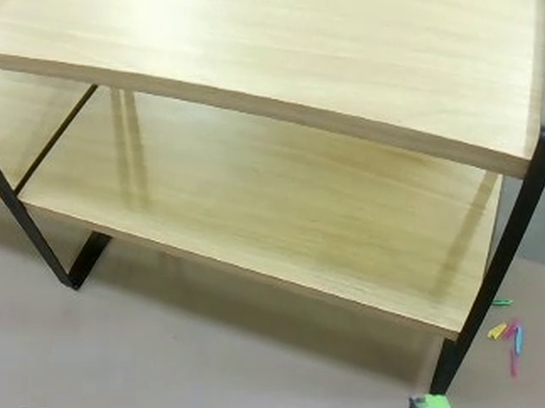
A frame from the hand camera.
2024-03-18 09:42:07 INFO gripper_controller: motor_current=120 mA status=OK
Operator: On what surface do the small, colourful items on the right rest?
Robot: A plain grey floor.
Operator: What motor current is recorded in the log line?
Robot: 120 mA
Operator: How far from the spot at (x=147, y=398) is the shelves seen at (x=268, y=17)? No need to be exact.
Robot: 15 inches or so.
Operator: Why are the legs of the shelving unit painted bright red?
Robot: They are black, not red.
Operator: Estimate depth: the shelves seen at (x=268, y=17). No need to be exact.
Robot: I'd say 14 inches.
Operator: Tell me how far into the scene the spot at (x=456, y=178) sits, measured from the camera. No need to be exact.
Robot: It's 19 inches away.
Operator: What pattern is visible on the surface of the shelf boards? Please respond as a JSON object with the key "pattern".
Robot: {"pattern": "wood grain"}
